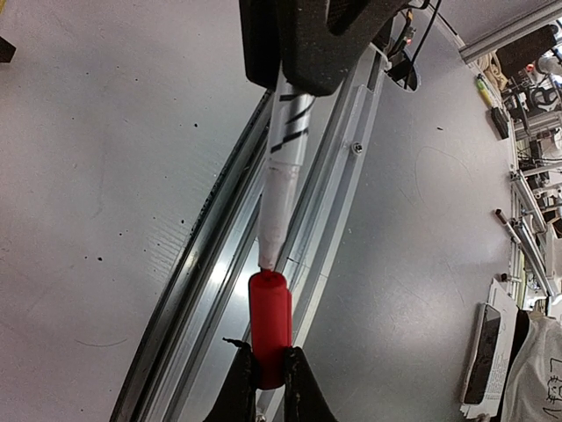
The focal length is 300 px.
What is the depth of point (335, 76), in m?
0.067
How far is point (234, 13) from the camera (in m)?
0.255
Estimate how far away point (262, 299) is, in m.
0.080
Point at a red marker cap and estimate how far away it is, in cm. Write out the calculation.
Pixel: (270, 327)
Edge pixels: (250, 330), (291, 329)
Apparent span = sqrt((291 - 250)^2 + (330 - 329)^2) = 41 px
Actual span: about 1.2 cm
Depth = focal length * actual span / apparent span = 300 * 1.2 / 41 = 8.8 cm
